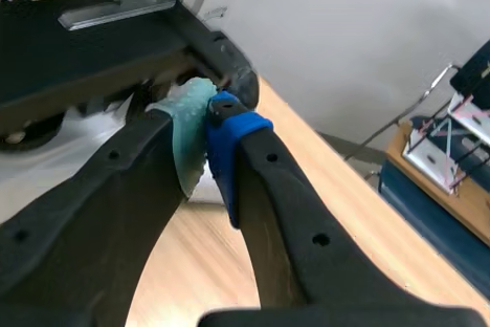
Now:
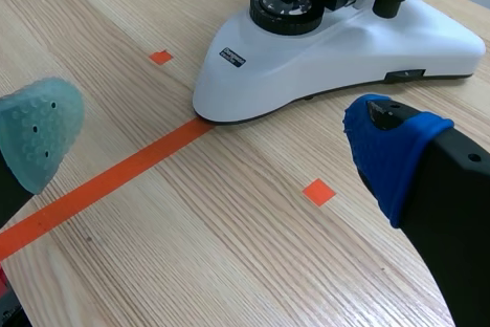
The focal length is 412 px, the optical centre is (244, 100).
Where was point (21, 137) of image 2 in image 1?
on the gripper
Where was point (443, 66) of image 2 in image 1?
[212, 193]
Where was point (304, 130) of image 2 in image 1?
hidden
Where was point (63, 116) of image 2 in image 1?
moved
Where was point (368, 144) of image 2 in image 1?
on the gripper
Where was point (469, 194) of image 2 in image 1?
on the gripper
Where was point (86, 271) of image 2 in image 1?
out of view
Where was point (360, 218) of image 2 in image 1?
out of view
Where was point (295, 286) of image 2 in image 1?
out of view
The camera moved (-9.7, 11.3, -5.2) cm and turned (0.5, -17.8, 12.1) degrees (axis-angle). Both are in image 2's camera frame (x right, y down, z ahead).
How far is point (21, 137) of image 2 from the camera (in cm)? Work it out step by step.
Match in image 1: it moves with the camera, so can't triangulate
Estimated depth ≈ 10.1 cm
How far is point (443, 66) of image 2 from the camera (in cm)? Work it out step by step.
Match in image 1: (212, 193)
Lens distortion: small
Without the rotation = (212, 193) rotated by (-0.5, 17.8, -12.1) degrees = (363, 191)
Parallax in y = 191 − 66 = 125 px
Pixels from centre = 191 − 100 = 91 px
Depth = (focal length × move down − pixels from centre × move ahead) ÷ parallax = (412 × 11.3 − 91 × (-5.2)) ÷ 125 = (4655.6 − (-473.2)) ÷ 125 = 5128.8 ÷ 125 = 41.0 cm
